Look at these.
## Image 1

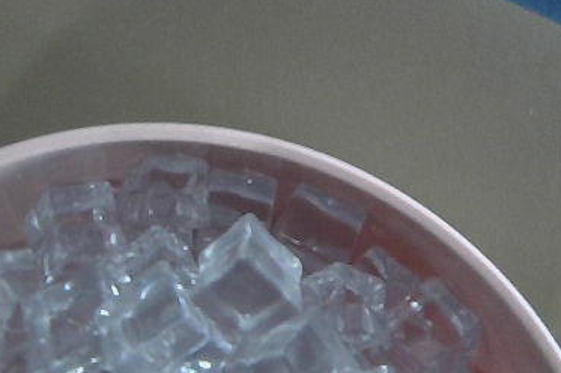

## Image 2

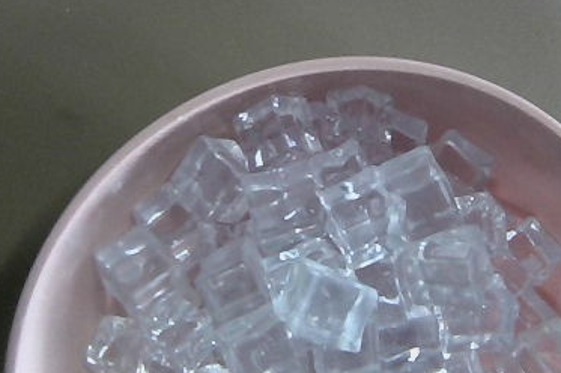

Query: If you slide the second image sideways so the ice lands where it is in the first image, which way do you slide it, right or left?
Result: left
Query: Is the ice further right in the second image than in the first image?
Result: yes
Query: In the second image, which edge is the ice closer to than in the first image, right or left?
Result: right
